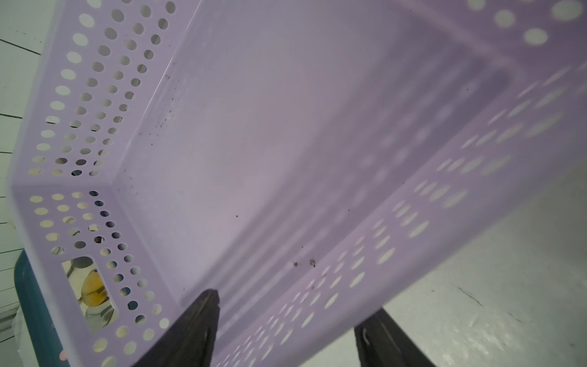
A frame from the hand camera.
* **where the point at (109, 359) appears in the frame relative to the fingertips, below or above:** below
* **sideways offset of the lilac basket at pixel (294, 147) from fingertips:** 0.6 cm to the right
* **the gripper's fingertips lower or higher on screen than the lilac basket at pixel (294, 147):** lower
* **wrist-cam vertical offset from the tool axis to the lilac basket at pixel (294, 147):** 4.0 cm up
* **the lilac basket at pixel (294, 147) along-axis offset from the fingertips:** 9.3 cm
